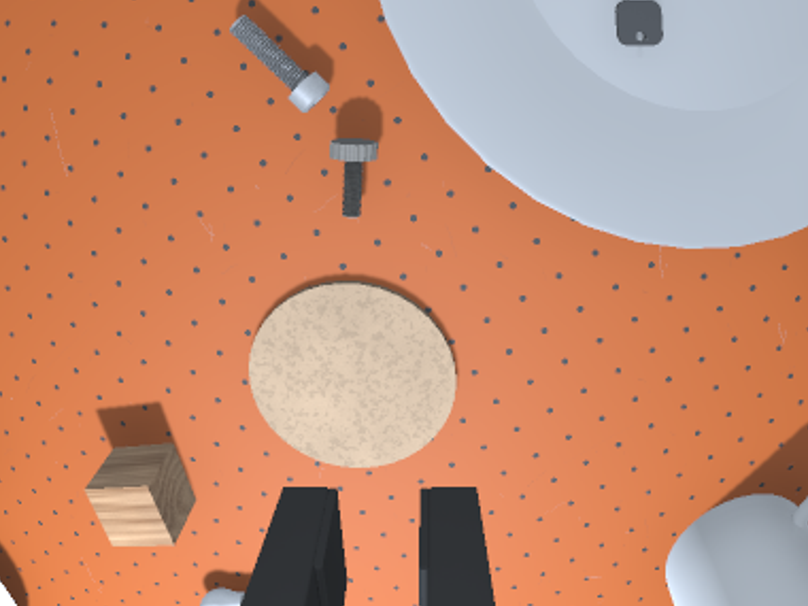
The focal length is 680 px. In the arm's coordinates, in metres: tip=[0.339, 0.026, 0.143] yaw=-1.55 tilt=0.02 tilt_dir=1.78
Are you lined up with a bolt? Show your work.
Bolt: pixel (354, 169)
Spot straight below the gripper: (418, 247)
Error right in the picture: about -0.024 m
Error up in the picture: about 0.038 m
Picture right, in the arm's axes = (cos(yaw), sin(yaw)) = (cos(-1.55), sin(-1.55)) = (0.021, -1.000)
Picture up, in the arm's axes = (-sin(yaw), cos(yaw)) = (1.000, 0.021)
Move = error right * picture right + error up * picture up = -0.024 * (0.021, -1.000) + 0.038 * (1.000, 0.021) = (0.037, 0.025) m
Target = tip + move = (0.339, 0.026) + (0.037, 0.025) = (0.376, 0.051) m
Length of the move = sqrt(0.037^2 + 0.025^2) = 0.045 m
Lined up (within 0.02 m)? 0.045 >= 0.02, so no
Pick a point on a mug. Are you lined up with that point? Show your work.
Mug: pixel (762, 590)
Spot straight below the gripper: (418, 247)
Error right in the picture: about 0.165 m
Error up in the picture: about -0.145 m
Picture right, in the arm's axes = (cos(yaw), sin(yaw)) = (cos(-1.55), sin(-1.55)) = (0.021, -1.000)
Picture up, in the arm's axes = (-sin(yaw), cos(yaw)) = (1.000, 0.021)
Move = error right * picture right + error up * picture up = 0.165 * (0.021, -1.000) + (-0.145) * (1.000, 0.021) = (-0.142, -0.168) m
Target = tip + move = (0.339, 0.026) + (-0.142, -0.168) = (0.197, -0.142) m
Length of the move = sqrt((-0.142)^2 + (-0.168)^2) = 0.220 m
Lined up (within 0.02 m)? 0.220 >= 0.02, so no
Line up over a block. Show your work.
Block: pixel (141, 496)
Spot straight below the gripper: (418, 247)
Error right in the picture: about -0.136 m
Error up in the picture: about -0.109 m
Picture right, in the arm's axes = (cos(yaw), sin(yaw)) = (cos(-1.55), sin(-1.55)) = (0.021, -1.000)
Picture up, in the arm's axes = (-sin(yaw), cos(yaw)) = (1.000, 0.021)
Move = error right * picture right + error up * picture up = -0.136 * (0.021, -1.000) + (-0.109) * (1.000, 0.021) = (-0.112, 0.134) m
Target = tip + move = (0.339, 0.026) + (-0.112, 0.134) = (0.227, 0.160) m
Length of the move = sqrt((-0.112)^2 + 0.134^2) = 0.175 m
Lined up to begin with (within 0.02 m)? 0.175 >= 0.02, so no
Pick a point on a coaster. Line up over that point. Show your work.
Coaster: pixel (351, 375)
Spot straight below the gripper: (418, 247)
Error right in the picture: about -0.032 m
Error up in the picture: about -0.059 m
Picture right, in the arm's axes = (cos(yaw), sin(yaw)) = (cos(-1.55), sin(-1.55)) = (0.021, -1.000)
Picture up, in the arm's axes = (-sin(yaw), cos(yaw)) = (1.000, 0.021)
Move = error right * picture right + error up * picture up = -0.032 * (0.021, -1.000) + (-0.059) * (1.000, 0.021) = (-0.060, 0.031) m
Target = tip + move = (0.339, 0.026) + (-0.060, 0.031) = (0.279, 0.057) m
Length of the move = sqrt((-0.060)^2 + 0.031^2) = 0.068 m
Lined up to begin with (within 0.02 m)? 0.068 >= 0.02, so no
